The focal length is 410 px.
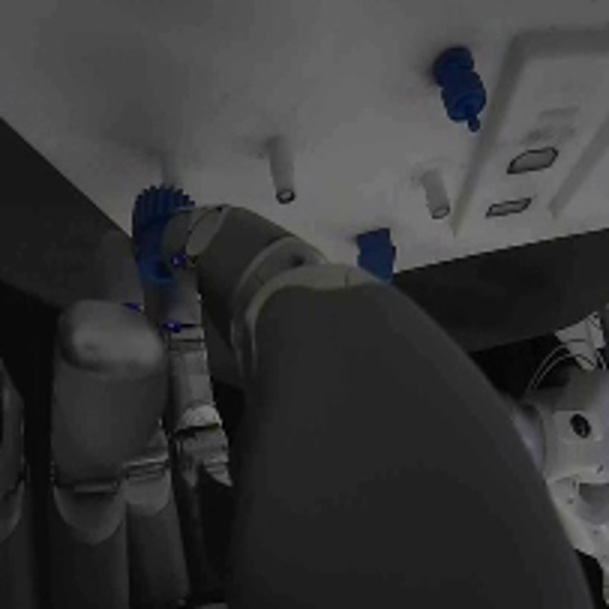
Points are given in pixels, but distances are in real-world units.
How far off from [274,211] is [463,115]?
92 mm

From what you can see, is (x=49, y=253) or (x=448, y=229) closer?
(x=49, y=253)

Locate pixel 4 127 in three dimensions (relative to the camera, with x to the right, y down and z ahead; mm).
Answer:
(-98, -51, 107)

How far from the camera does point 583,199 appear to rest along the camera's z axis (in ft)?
0.694

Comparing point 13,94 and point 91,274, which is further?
point 91,274

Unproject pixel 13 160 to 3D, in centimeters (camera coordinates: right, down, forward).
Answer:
(-10.5, -4.6, 12.1)

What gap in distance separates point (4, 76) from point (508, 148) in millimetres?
184

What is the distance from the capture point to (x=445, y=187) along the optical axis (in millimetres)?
193

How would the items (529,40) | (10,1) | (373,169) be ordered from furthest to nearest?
(373,169)
(529,40)
(10,1)

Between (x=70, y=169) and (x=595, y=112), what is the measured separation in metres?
0.210

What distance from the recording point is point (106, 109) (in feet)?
0.363

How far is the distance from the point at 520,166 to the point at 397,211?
65 millimetres

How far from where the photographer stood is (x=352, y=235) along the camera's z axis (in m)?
0.221

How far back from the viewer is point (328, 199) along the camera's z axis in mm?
187

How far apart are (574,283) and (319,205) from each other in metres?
0.362

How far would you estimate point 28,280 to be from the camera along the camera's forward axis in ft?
0.640

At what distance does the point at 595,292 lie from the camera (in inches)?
17.67

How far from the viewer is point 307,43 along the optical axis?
111 mm

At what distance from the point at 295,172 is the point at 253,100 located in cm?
4.2

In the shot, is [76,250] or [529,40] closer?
[529,40]

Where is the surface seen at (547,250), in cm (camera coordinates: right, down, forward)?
(20.1, -3.9, 30.2)

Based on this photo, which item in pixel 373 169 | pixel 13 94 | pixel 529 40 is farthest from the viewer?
pixel 373 169

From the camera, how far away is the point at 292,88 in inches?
4.94
